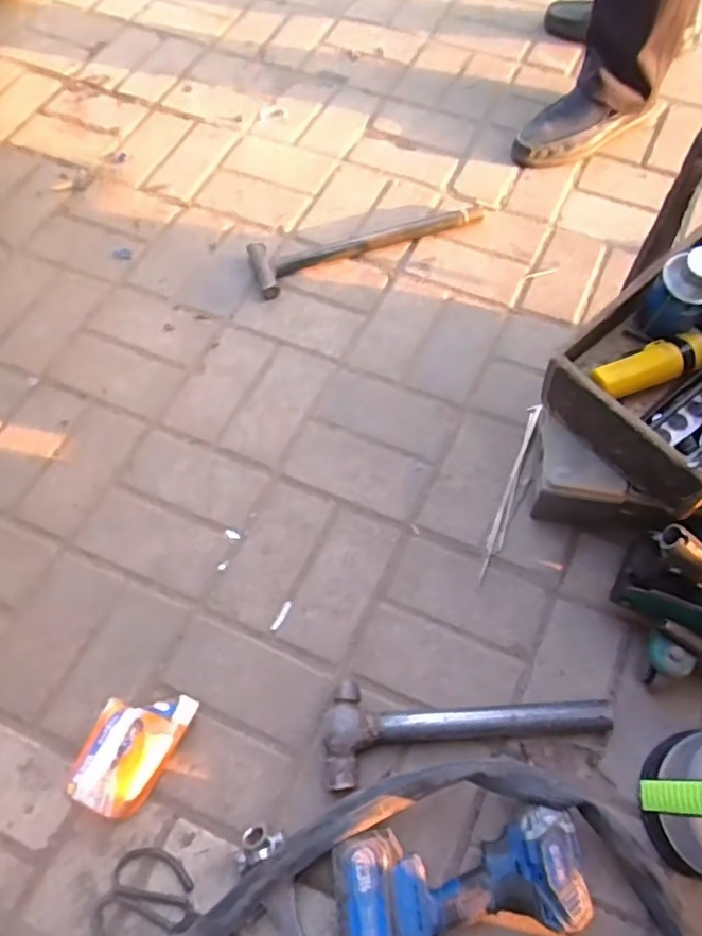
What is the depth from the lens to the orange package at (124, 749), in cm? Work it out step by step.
Edge pixels: (183, 694), (112, 819)
Physical span across the view ≈ 15.6 cm
Span in pixels = √((183 − 112)² + (819 − 694)²) = 144 px
Focal length ≈ 620 px
Depth = focal length × physical span ÷ span in pixels = 620 × 15.6 ÷ 144 = 67.2 cm
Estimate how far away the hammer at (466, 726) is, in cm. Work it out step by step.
Edge pixels: (323, 769), (610, 703)
Physical span across the view ≈ 33.2 cm
Span in pixels = √((610 − 323)² + (769 − 703)²) = 294 px
Depth = focal length × physical span ÷ span in pixels = 620 × 33.2 ÷ 294 = 70.0 cm
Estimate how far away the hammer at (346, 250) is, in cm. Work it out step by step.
Edge pixels: (247, 257), (483, 218)
Physical span across the view ≈ 38.9 cm
Span in pixels = √((483 − 247)² + (257 − 218)²) = 239 px
Depth = focal length × physical span ÷ span in pixels = 620 × 38.9 ÷ 239 = 100.9 cm
